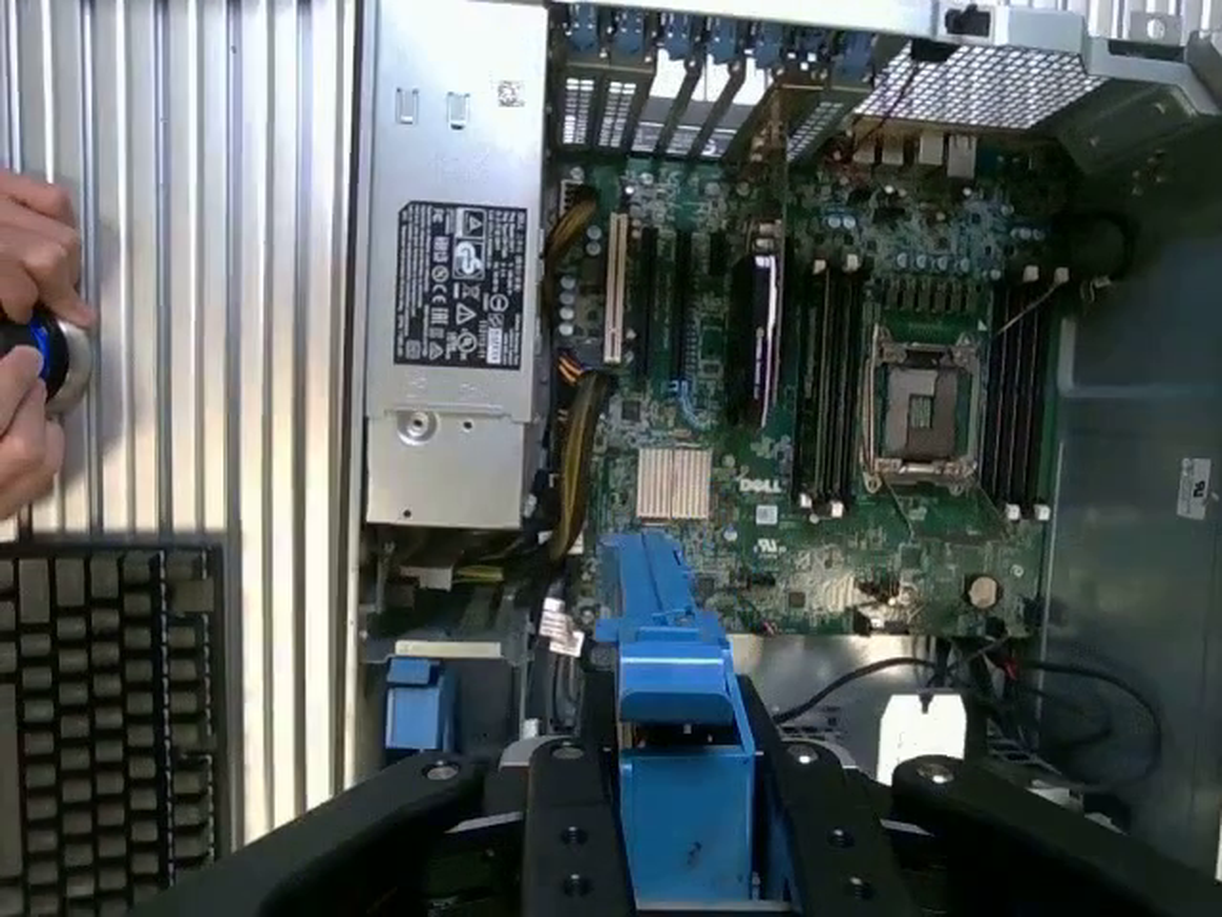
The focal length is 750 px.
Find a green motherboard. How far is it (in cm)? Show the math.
Pixel: (923, 258)
Endpoints: (807, 631), (812, 167)
Span in the image = sqrt((812 - 807)^2 + (631 - 167)^2) = 464 px
Real span: about 28.9 cm
Depth = focal length * real span / span in the image = 750 * 28.9 / 464 = 46.7 cm
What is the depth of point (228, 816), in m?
0.470
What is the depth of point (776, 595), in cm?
47.4
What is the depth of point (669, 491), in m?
0.456
